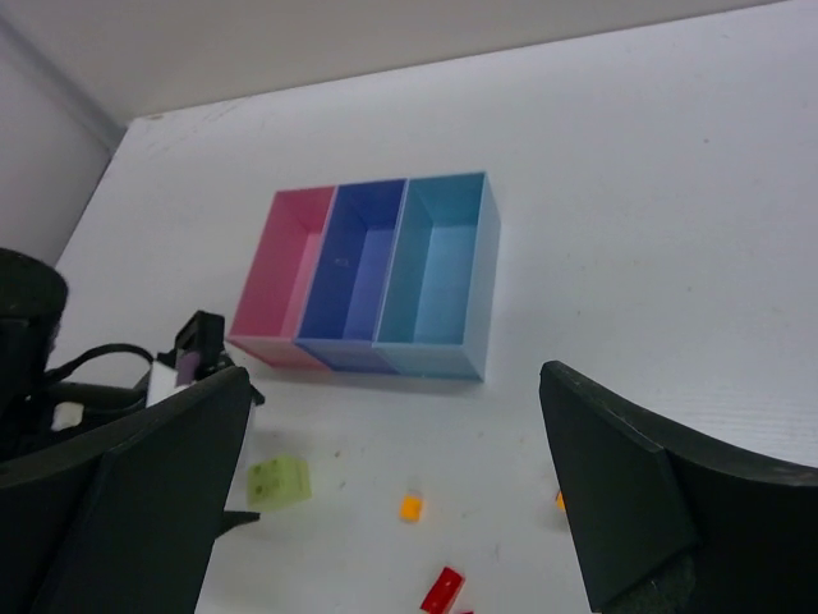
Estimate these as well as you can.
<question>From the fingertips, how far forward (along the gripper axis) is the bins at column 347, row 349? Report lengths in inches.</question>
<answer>6.3</answer>
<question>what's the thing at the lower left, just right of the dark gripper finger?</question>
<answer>it's a light green toy block.</answer>
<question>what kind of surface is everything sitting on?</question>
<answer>it's all on a plain white tabletop.</answer>
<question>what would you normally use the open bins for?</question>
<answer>sorting and holding small items</answer>
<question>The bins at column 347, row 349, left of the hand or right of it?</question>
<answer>left</answer>
